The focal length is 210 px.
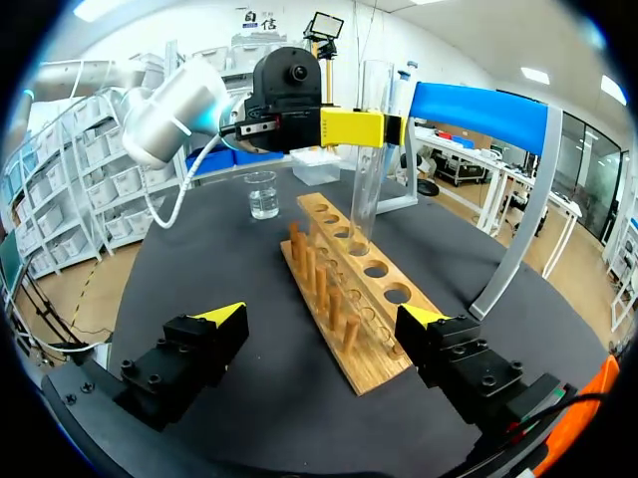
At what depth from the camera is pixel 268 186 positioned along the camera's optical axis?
15.01 inches

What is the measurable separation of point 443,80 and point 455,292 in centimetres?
399.5

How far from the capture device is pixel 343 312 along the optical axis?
21.3cm

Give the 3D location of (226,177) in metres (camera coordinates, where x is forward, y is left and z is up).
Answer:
(1.963, 0.994, 0.563)

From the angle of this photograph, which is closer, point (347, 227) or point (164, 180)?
point (347, 227)

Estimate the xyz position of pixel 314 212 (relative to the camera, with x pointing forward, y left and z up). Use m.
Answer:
(0.253, 0.010, 0.024)

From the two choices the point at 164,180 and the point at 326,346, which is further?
the point at 164,180

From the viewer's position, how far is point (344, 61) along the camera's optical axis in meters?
1.883

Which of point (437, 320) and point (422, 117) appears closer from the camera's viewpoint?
point (437, 320)

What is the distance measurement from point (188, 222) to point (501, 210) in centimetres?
322.2

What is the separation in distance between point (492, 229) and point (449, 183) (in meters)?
1.390

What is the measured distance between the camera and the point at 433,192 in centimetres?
159.2

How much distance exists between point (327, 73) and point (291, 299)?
2.084m

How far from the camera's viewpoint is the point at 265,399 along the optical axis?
0.142 metres

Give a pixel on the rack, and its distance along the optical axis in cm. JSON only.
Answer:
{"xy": [350, 289], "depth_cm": 24.3}

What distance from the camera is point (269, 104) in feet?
0.549

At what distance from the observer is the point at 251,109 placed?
189 millimetres

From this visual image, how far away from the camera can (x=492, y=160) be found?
1.208m
